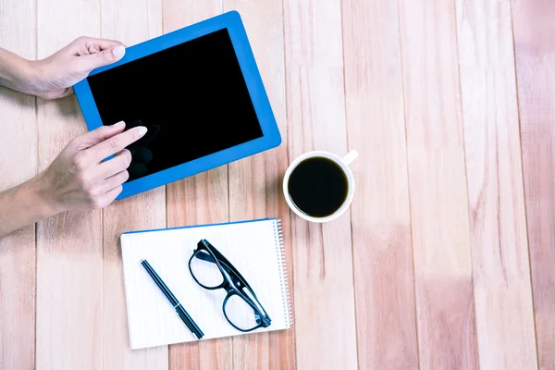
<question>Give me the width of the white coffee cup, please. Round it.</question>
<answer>9 cm</answer>
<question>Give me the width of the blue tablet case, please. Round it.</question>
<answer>23 cm</answer>
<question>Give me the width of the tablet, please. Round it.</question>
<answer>23 cm</answer>
